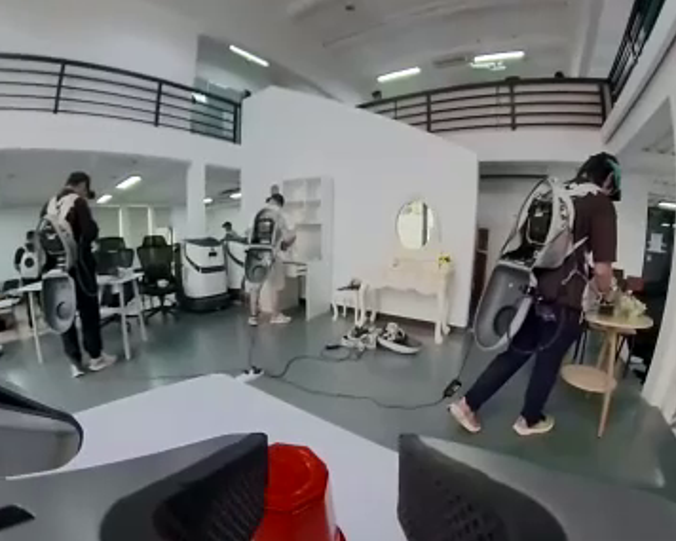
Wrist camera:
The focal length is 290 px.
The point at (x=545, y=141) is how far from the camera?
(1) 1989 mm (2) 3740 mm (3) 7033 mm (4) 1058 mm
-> 2
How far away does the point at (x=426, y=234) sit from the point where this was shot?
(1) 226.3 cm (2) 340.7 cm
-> 2
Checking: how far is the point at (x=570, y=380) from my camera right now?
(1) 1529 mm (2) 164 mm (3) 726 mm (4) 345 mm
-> 1
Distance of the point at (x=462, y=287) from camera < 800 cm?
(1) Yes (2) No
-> 1
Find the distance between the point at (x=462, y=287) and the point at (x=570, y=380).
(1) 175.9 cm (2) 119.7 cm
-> 1
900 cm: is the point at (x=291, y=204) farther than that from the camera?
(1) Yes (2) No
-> 2
